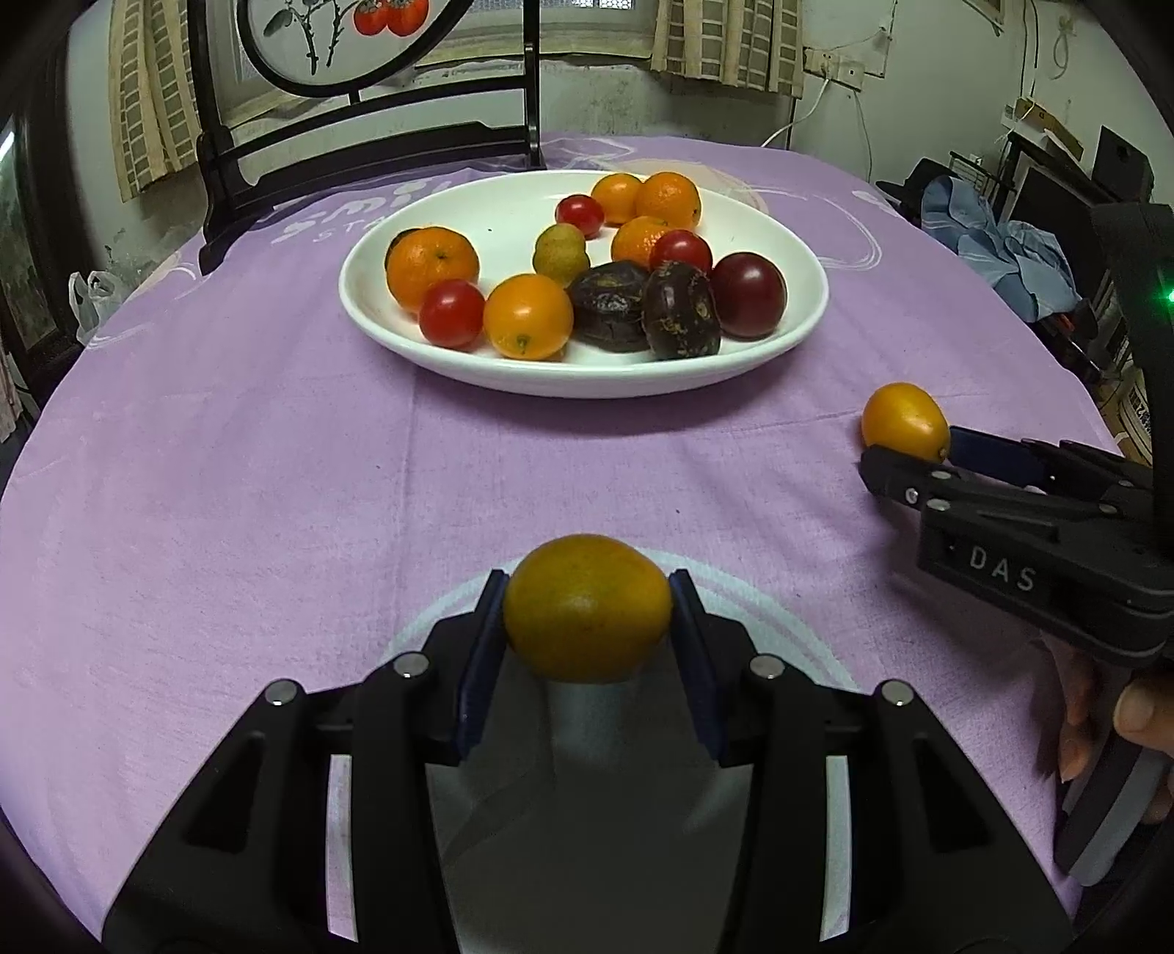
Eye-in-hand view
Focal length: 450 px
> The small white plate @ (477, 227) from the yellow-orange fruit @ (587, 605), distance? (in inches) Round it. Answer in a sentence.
It's about 11 in.
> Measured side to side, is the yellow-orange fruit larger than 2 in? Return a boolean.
False
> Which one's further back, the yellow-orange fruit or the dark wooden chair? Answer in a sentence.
The dark wooden chair is further.
